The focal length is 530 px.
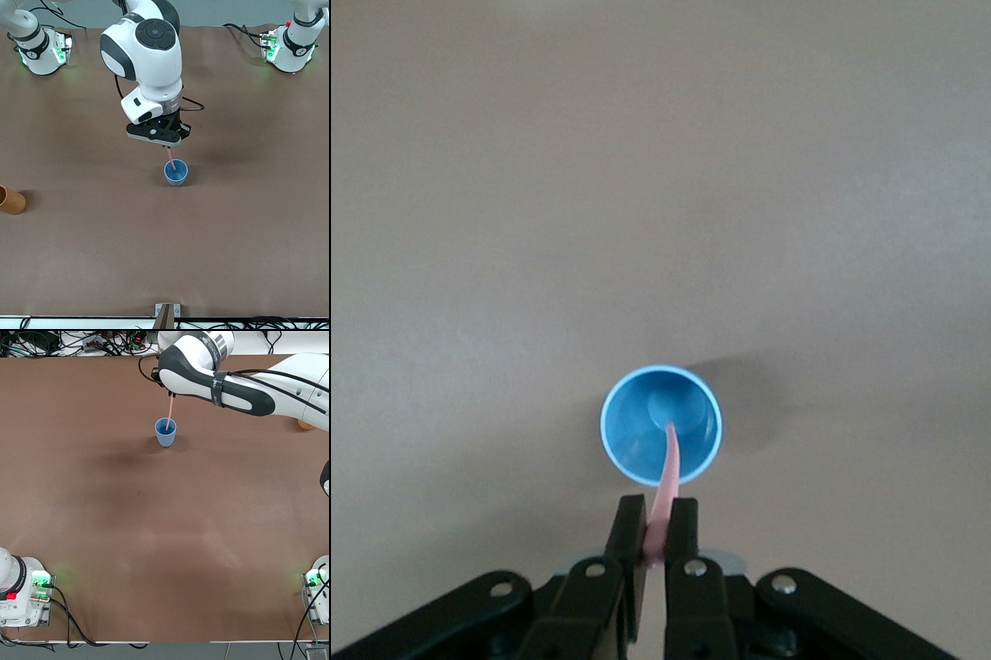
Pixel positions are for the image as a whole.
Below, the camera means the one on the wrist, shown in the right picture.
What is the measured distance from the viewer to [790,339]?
1.429 ft

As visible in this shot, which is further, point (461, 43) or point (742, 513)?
point (461, 43)

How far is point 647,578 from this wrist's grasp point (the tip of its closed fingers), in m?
0.315

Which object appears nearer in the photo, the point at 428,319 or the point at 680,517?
the point at 680,517

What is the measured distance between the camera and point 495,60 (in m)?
0.468

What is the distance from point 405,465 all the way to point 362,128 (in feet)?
0.993

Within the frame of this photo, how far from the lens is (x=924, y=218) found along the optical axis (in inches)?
16.50

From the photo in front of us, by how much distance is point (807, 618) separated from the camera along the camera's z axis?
9.6 centimetres

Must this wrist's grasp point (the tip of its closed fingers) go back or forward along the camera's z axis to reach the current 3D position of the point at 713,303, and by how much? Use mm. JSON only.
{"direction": "forward", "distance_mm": 280}

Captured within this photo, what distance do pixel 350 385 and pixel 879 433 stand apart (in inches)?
18.28

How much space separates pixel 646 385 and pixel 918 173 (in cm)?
28.0

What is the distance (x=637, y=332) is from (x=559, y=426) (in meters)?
0.107

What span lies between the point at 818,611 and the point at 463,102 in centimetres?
49.4

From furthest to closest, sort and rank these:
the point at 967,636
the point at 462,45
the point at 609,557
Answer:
the point at 462,45, the point at 967,636, the point at 609,557

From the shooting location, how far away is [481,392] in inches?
18.65

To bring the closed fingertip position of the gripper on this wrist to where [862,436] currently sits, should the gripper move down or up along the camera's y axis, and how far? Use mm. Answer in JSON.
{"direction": "down", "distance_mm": 27}

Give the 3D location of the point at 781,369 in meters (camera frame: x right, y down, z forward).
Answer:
(0.100, 0.033, 0.437)

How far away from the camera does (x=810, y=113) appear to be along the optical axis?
43.2 cm

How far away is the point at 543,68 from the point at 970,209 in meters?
0.377

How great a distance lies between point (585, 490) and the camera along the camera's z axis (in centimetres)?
46.1

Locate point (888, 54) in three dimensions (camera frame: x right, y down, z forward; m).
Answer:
(0.186, -0.226, 0.422)

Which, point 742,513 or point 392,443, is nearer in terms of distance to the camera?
point 742,513

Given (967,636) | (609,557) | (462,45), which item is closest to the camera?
(609,557)

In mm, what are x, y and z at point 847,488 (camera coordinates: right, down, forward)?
(154, 132, 430)

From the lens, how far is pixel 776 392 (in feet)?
1.436

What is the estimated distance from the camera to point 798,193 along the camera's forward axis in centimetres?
43.3

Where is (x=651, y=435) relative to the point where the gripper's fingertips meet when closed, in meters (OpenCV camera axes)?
(-0.006, 0.022, 0.256)
